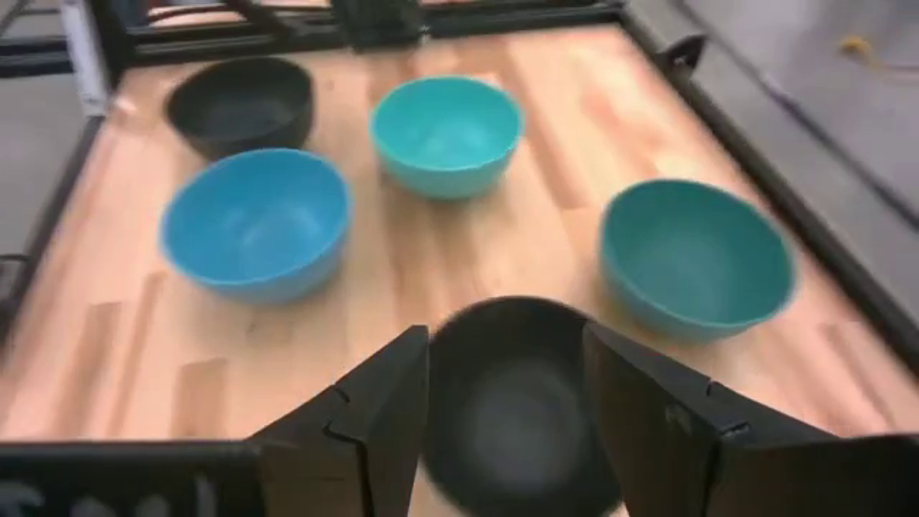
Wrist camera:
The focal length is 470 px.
Considering the location of the cyan bowl at 256,220, what displacement along the camera's left/right, up/down and forward/back would the black bowl at 240,108 need to reach it? Measure in centimeters. Use signs: + is right and down and forward. Return JSON. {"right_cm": 5.5, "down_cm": 13.4, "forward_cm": -8.3}
Suppose the fingers open to 19 cm. Is the teal-green bowl at 697,263 too wide to slip between them? Return JSON. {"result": false}
Moving the teal-green bowl at 697,263 toward the black bowl at 240,108: up or down, as seen in the picture? Return JSON. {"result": "up"}
Compared with the teal-green bowl at 697,263, is the black bowl at 240,108 on the right or the left in the picture? Return JSON. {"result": "left"}
